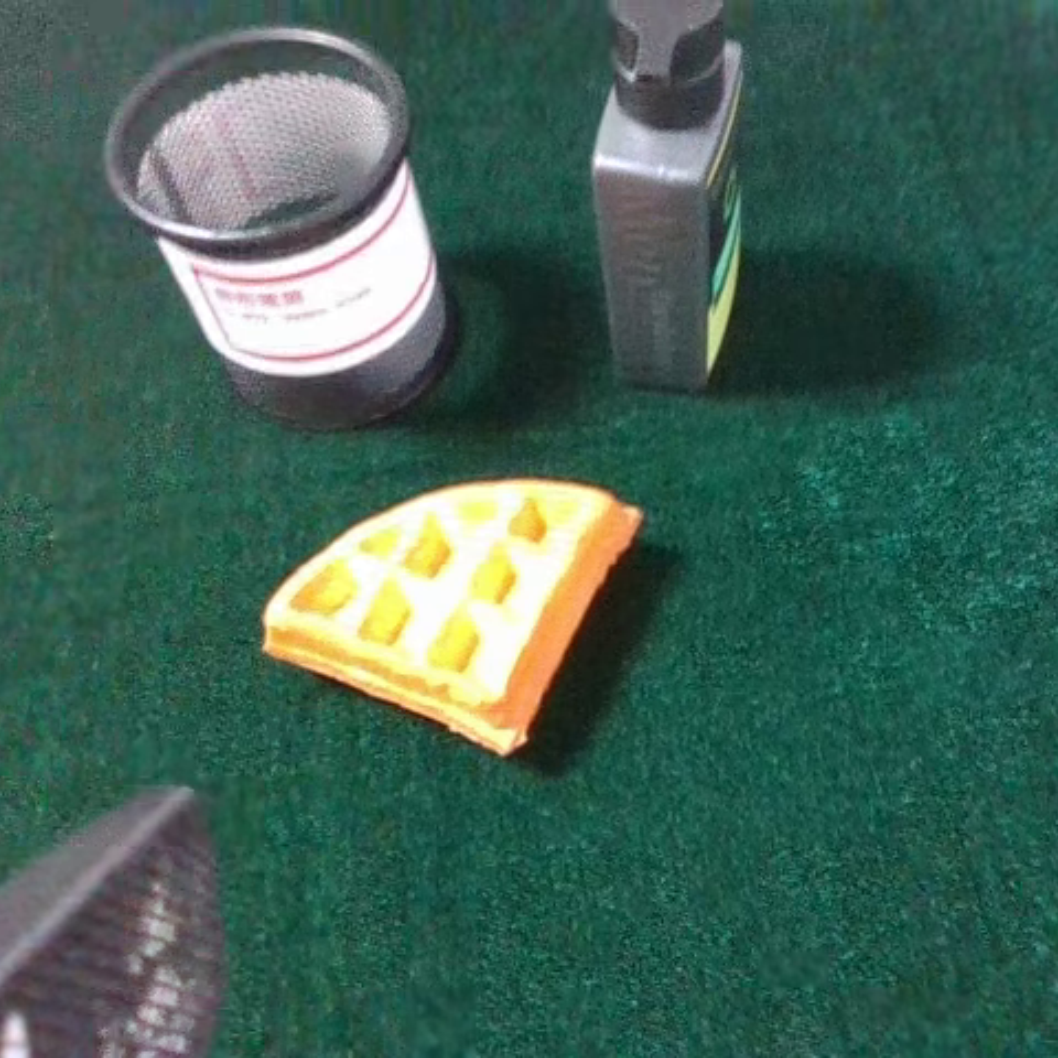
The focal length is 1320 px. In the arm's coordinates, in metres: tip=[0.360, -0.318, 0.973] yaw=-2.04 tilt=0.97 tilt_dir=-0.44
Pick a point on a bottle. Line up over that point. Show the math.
Bottle: at (668, 232)
Going straight down, the gripper lands: below the picture
Error right in the picture ≈ -0.014 m
Error up in the picture ≈ 0.254 m
Picture right, in the arm's axes = (cos(yaw), sin(yaw)) = (cos(-2.04), sin(-2.04)) = (-0.452, -0.892)
Picture up, in the arm's axes = (-sin(yaw), cos(yaw)) = (0.892, -0.452)
Move = error right · picture right + error up · picture up = -0.014 · (-0.452, -0.892) + 0.254 · (0.892, -0.452) = (0.233, -0.102) m
Target = tip + move = (0.360, -0.318) + (0.233, -0.102) = (0.593, -0.420) m
Length of the move = √(0.233² + (-0.102)²) = 0.254 m
Lined up to begin with (within 0.02 m)? 0.254 ≥ 0.02, so no
